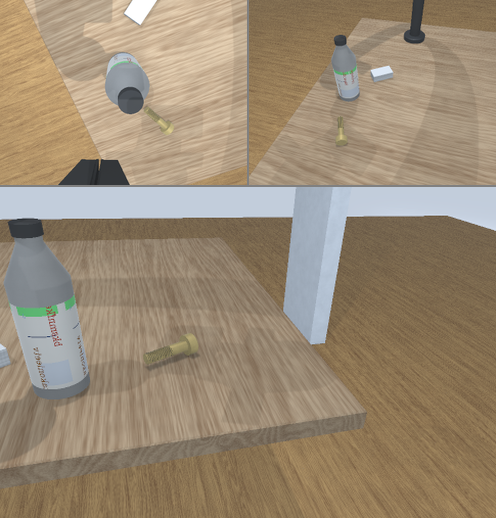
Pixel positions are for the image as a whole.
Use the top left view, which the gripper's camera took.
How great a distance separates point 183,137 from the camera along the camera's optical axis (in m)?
0.48

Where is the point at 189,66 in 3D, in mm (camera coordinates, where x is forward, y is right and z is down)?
(420, 144, -56)

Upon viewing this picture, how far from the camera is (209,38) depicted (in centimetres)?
40.2

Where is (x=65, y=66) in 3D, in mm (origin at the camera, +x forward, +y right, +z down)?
(406, -123, -56)

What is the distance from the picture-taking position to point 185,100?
0.45 metres

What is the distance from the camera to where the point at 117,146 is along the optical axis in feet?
1.57

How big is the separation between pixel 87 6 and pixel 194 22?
221 mm

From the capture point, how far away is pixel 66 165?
1.41 metres

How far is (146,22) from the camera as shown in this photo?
0.38 metres

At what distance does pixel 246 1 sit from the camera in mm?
381

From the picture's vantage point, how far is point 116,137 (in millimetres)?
469

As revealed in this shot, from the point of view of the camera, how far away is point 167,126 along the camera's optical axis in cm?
44.1

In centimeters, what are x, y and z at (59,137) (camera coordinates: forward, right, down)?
(132.8, -43.9, 30.9)
